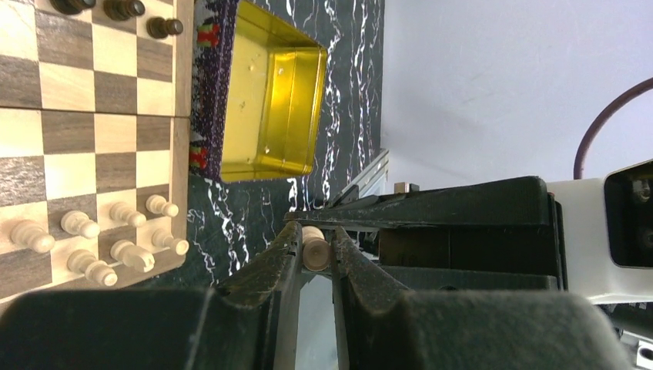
Query: depth from camera for the spot at pixel x=473, y=223
Result: 162 millimetres
Query: Report the point-to-point distance between the spot at pixel x=473, y=223 and the spot at pixel x=428, y=168.
Result: 701 millimetres
Query: which one closer to camera, the spot at pixel x=323, y=191 or the spot at pixel x=234, y=290?
Result: the spot at pixel x=234, y=290
Query: depth from camera for the spot at pixel x=291, y=269
Result: 91 millimetres
Query: So how far away from us is the spot at pixel x=390, y=256 in this picture?
Result: 207 millimetres
Query: Would the spot at pixel x=428, y=168 be farther from the viewpoint than the spot at pixel x=313, y=117?
Result: yes
Query: Distance of the spot at pixel x=291, y=269 relative to the spot at pixel x=390, y=256?
Result: 128 millimetres
